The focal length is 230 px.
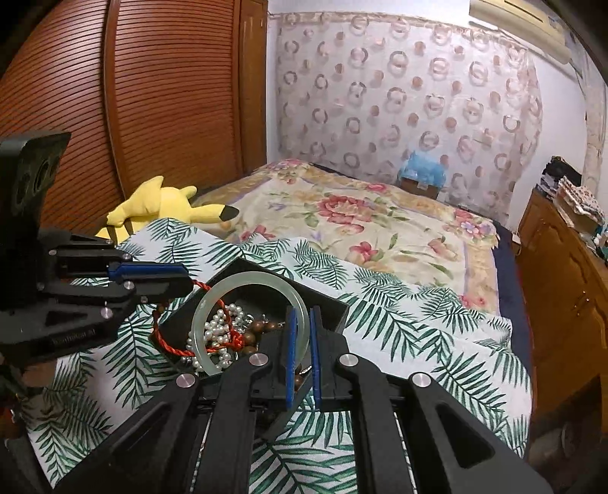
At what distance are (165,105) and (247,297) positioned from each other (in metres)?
0.984

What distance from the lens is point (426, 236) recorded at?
889mm

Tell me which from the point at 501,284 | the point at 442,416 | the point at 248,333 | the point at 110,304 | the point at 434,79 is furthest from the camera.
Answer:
the point at 434,79

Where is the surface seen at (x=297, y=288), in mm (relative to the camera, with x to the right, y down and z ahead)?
(-5, 29, 214)

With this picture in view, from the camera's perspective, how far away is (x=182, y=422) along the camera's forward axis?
4.8 cm

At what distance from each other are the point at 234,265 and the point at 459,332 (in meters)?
0.403

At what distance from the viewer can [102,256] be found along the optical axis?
12.3 centimetres

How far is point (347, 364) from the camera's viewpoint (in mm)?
76

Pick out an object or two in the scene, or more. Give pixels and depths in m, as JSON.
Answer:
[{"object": "bed", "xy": [361, 213], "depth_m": 1.012}]

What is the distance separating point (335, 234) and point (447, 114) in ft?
4.724

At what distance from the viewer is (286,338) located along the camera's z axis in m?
0.095

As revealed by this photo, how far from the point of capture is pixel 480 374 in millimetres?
179

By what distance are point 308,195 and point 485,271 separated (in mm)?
897

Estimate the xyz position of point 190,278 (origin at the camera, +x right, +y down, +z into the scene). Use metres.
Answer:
(-0.079, 0.015, 0.150)

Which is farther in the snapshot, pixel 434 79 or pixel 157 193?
pixel 434 79

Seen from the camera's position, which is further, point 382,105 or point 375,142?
point 375,142

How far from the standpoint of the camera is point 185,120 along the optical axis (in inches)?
33.39

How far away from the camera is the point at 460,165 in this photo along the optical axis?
1422 millimetres
